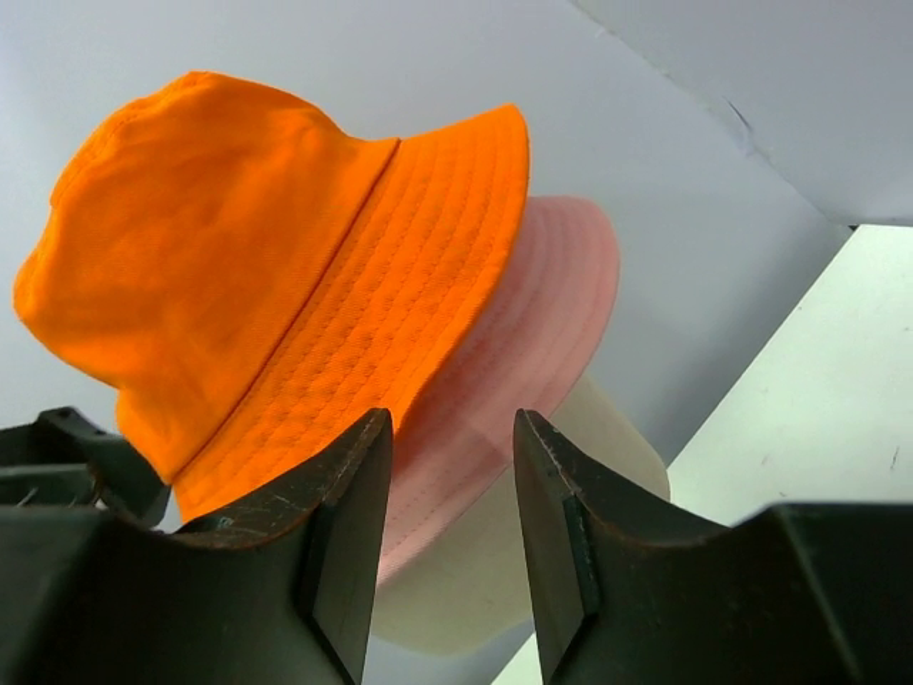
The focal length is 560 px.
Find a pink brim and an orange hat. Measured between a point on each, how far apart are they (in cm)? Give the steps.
Pink brim: pixel (531, 346), depth: about 20.3 cm
Orange hat: pixel (258, 270), depth: about 19.8 cm
Difference in the image plane: about 10.0 cm
Depth difference = 20.3 - 19.8 = 0.5 cm
Distance = sqrt(difference in the image plane^2 + depth difference^2) = sqrt(10.0^2 + 0.5^2) = 10.0 cm
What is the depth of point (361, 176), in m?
0.22
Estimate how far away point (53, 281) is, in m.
0.19
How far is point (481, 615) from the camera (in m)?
0.24
